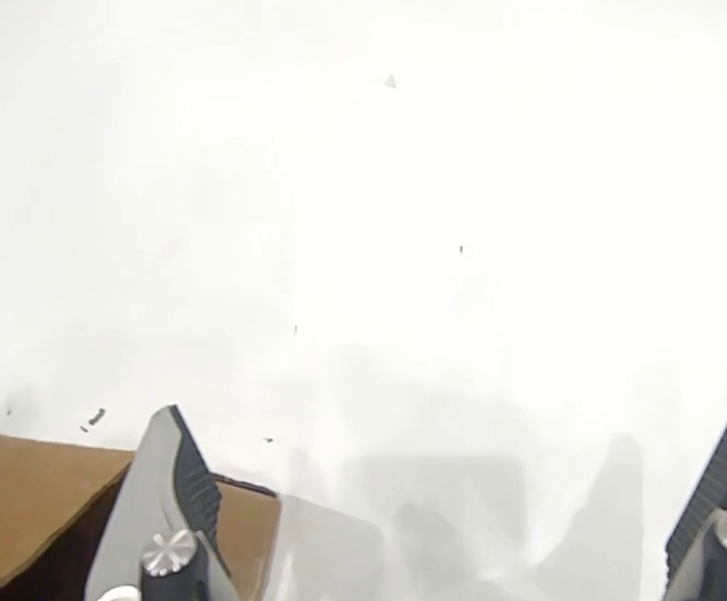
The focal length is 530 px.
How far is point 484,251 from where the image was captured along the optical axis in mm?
226

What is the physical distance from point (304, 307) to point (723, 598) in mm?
191

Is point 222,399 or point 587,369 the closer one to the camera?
point 587,369

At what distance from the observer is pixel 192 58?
32.5 centimetres

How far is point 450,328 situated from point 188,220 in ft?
0.452

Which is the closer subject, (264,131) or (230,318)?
(230,318)

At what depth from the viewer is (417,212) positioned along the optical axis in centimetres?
24.3

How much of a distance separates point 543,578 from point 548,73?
22.8cm

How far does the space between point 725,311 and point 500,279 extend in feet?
0.286

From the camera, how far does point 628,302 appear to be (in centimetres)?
20.1

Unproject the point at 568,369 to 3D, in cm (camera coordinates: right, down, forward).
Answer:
(7.9, 2.5, 19.4)

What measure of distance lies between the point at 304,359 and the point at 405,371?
0.042 metres

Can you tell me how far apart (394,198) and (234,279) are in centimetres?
8.0

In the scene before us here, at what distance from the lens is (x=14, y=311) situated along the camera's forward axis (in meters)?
0.267

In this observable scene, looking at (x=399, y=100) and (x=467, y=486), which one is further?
(x=399, y=100)

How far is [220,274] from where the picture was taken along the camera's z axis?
0.251 m

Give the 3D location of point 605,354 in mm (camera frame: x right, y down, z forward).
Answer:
(93, 20, 194)

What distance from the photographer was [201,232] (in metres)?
0.264

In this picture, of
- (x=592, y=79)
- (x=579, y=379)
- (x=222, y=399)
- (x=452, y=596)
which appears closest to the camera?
(x=452, y=596)

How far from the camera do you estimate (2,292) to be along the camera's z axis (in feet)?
0.900

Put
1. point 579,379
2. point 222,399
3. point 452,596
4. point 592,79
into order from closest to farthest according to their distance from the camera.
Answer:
point 452,596
point 579,379
point 222,399
point 592,79

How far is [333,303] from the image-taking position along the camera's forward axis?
0.230 meters

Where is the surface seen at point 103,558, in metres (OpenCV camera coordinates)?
(-0.041, 0.041, 0.084)
